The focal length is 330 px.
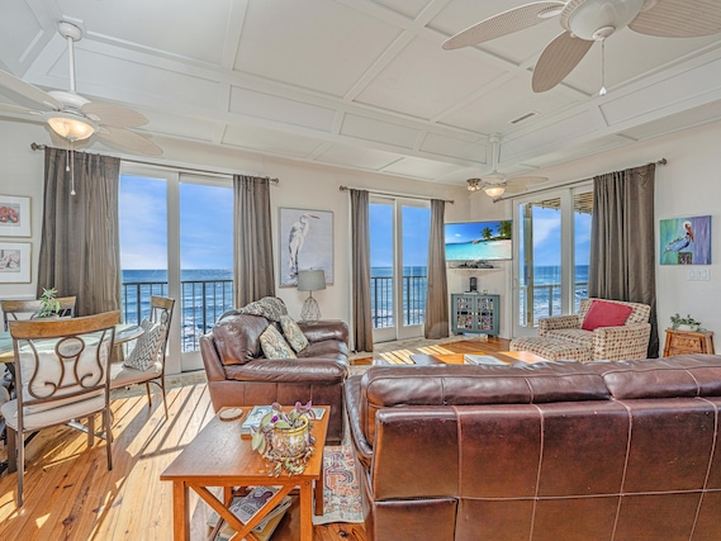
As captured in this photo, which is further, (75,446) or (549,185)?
(549,185)

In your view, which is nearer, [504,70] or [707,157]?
[504,70]

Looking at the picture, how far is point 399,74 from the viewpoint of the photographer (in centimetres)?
295

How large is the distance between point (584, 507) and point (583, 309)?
3741mm

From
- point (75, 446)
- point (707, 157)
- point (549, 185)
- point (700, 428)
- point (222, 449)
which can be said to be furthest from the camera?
point (549, 185)

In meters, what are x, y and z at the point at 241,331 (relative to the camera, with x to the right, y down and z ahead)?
(-0.86, 0.44, 2.38)

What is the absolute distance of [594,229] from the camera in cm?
427

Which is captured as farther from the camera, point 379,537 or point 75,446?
point 75,446

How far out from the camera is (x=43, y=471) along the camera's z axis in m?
2.04

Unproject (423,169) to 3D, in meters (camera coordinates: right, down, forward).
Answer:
(0.91, -1.46, 4.80)

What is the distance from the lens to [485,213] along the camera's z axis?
583cm

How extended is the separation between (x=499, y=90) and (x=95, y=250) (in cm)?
430

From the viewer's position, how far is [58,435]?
8.21ft

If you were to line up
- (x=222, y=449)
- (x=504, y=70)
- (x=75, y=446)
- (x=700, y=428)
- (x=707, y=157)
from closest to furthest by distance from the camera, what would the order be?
(x=700, y=428) < (x=222, y=449) < (x=75, y=446) < (x=504, y=70) < (x=707, y=157)

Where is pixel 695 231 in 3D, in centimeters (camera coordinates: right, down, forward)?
(349, -41, 353)

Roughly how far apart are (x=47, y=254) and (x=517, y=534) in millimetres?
4132

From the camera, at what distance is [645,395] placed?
1.12 metres

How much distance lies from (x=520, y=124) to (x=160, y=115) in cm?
396

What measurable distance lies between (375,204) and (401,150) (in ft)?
4.29

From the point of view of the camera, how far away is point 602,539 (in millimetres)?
1133

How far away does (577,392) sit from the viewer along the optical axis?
1122 millimetres

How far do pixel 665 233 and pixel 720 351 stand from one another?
4.24 ft

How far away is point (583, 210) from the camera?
4682mm
